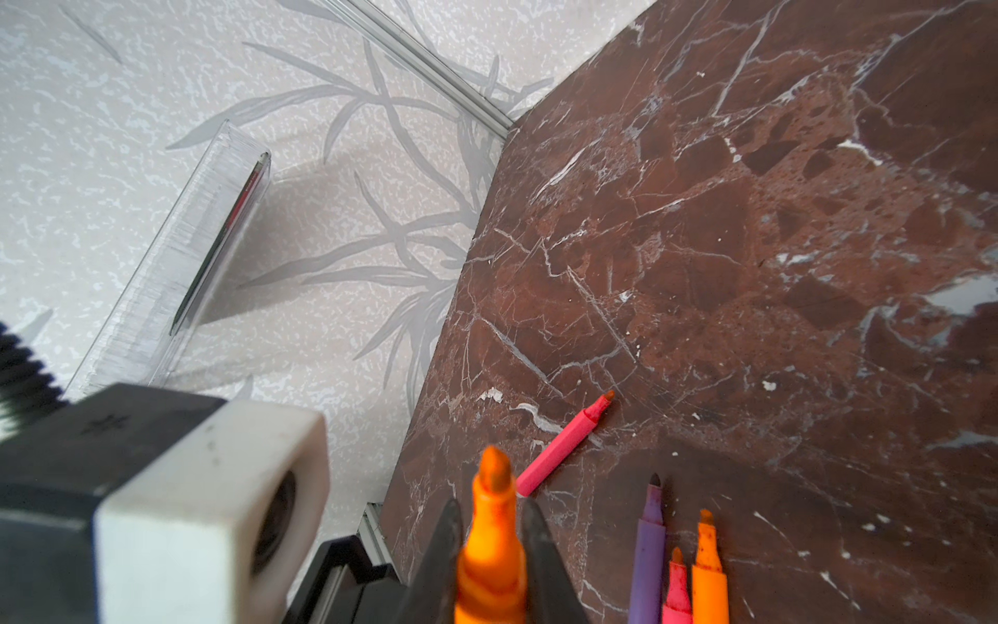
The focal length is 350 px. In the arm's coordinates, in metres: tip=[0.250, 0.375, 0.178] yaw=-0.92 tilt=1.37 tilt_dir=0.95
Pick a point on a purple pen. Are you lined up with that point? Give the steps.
Purple pen: at (649, 547)
Spot straight below the gripper: (481, 515)
Offset right in the image ≈ -0.052 m (as if seen from straight overhead; perspective puts the point's pixel right of the landing spot)
Offset up in the image ≈ 0.017 m (as if seen from straight overhead; perspective puts the point's pixel below the landing spot)
Image right, in the arm's axes = (cos(yaw), sin(yaw)) = (cos(-0.92), sin(-0.92)) = (0.606, -0.796)
Image up, in the arm's axes = (-sin(yaw), cos(yaw)) = (0.796, 0.606)
Move = offset right × image right + offset up × image up = -0.052 × (0.606, -0.796) + 0.017 × (0.796, 0.606) = (-0.018, 0.052) m
New position = tip + move = (0.250, 0.375) + (-0.018, 0.052) = (0.232, 0.427) m
Distance to move = √((-0.018)² + 0.052²) = 0.055 m
Lined up (within 0.02 m)? 0.055 ≥ 0.02, so no
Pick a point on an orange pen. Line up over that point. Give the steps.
Orange pen: at (490, 560)
Spot straight below the gripper: (481, 515)
Offset right in the image ≈ 0.021 m
Offset up in the image ≈ -0.014 m
Image right, in the arm's axes = (cos(yaw), sin(yaw)) = (cos(-0.92), sin(-0.92)) = (0.606, -0.796)
Image up, in the arm's axes = (-sin(yaw), cos(yaw)) = (0.796, 0.606)
Move = offset right × image right + offset up × image up = 0.021 × (0.606, -0.796) + (-0.014) × (0.796, 0.606) = (0.002, -0.025) m
New position = tip + move = (0.250, 0.375) + (0.002, -0.025) = (0.252, 0.350) m
Distance to move = √(0.002² + (-0.025)²) = 0.025 m
Already lined up (within 0.02 m)? 0.025 ≥ 0.02, so no
